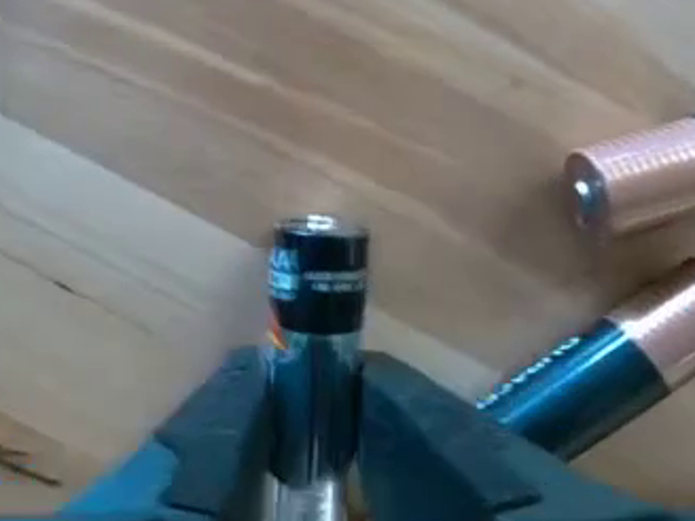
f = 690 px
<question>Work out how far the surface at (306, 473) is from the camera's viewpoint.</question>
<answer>9.3 cm</answer>
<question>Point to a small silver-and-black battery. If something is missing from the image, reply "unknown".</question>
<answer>(314, 310)</answer>
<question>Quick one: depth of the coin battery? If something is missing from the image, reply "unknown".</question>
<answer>unknown</answer>
